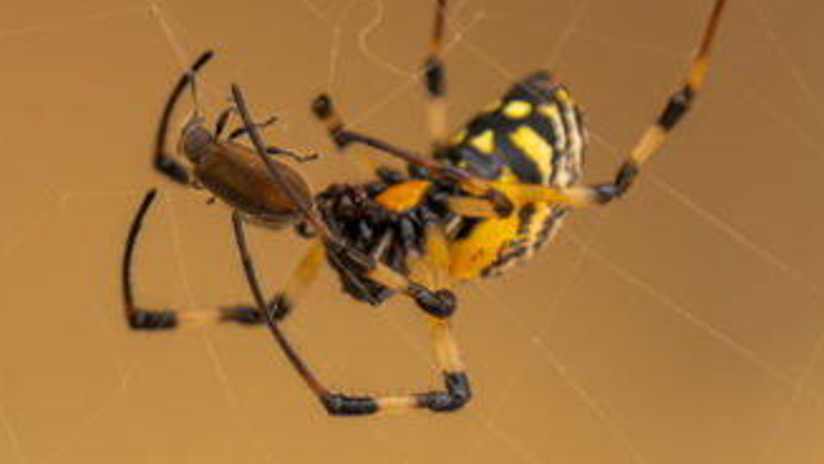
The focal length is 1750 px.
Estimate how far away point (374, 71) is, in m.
0.171
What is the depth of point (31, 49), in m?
0.154
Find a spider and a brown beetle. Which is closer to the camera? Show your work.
Spider: pixel (404, 205), depth ≈ 13.2 cm
Brown beetle: pixel (233, 165), depth ≈ 11.0 cm
Depths: 11.0 < 13.2
Answer: brown beetle
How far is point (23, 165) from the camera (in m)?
0.153
